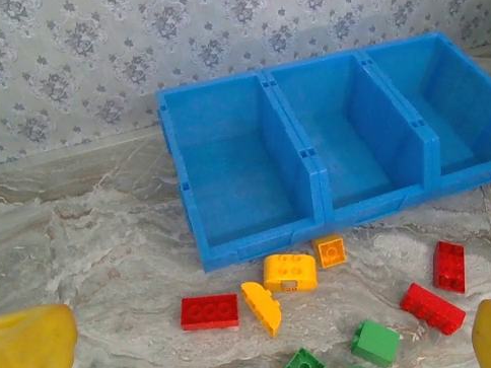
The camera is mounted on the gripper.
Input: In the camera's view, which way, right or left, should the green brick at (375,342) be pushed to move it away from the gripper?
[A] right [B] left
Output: [A]
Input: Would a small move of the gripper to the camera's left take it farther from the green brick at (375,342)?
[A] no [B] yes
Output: [B]
